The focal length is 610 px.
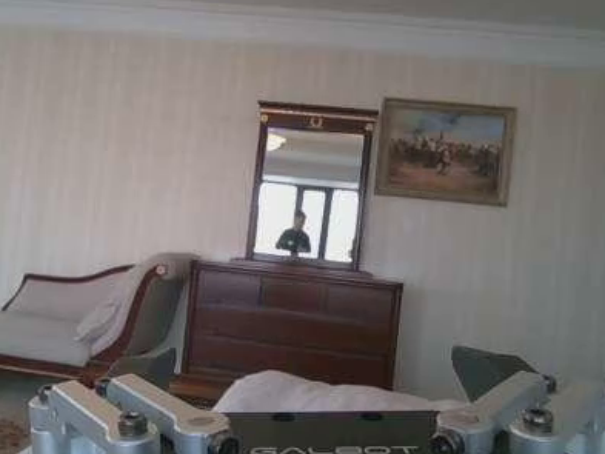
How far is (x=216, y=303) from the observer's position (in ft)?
10.668

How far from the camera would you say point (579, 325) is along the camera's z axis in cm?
356.4

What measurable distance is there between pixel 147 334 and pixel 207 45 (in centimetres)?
180.5

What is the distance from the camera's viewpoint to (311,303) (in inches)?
126.31

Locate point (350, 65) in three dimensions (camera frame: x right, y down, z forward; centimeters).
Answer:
(28.7, -98.5, 369.6)

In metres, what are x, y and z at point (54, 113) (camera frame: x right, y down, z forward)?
(-1.570, -0.722, 3.774)

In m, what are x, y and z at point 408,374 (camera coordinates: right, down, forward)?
(0.621, 0.870, 3.608)

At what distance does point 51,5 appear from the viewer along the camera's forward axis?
3786mm

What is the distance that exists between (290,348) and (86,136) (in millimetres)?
1853

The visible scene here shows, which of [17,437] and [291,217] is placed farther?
[291,217]

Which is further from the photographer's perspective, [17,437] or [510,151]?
[510,151]

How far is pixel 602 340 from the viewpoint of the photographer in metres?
3.551

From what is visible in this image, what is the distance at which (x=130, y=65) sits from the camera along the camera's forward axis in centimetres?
376.3

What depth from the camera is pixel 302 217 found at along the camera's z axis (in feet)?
12.003

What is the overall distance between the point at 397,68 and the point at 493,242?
3.888 ft

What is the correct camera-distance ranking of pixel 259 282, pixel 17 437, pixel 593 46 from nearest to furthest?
pixel 17 437, pixel 259 282, pixel 593 46

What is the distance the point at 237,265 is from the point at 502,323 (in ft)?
5.226

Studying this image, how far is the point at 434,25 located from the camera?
364.5cm

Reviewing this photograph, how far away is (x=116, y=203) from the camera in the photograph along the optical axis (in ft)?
12.260

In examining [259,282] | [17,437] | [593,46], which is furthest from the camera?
[593,46]

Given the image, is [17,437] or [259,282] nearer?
[17,437]

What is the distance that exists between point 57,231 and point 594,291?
324.8cm

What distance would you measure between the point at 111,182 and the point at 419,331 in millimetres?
2085
